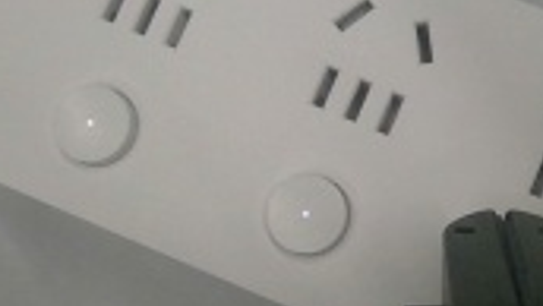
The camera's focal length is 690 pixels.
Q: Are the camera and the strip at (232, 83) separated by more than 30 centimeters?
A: Nope.
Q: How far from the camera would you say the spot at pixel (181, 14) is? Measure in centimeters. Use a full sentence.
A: From where the picture was taken, the spot at pixel (181, 14) is about 13.6 centimeters away.
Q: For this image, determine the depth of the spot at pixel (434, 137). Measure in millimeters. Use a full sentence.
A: In camera coordinates, the spot at pixel (434, 137) has a depth of 121 millimeters.
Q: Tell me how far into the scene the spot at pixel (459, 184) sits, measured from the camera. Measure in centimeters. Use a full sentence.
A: The range from the camera to the spot at pixel (459, 184) is 11.8 centimeters.
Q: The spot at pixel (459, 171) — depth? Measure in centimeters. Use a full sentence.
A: In camera coordinates, the spot at pixel (459, 171) has a depth of 11.8 centimeters.
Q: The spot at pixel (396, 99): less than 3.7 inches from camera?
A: Nope.
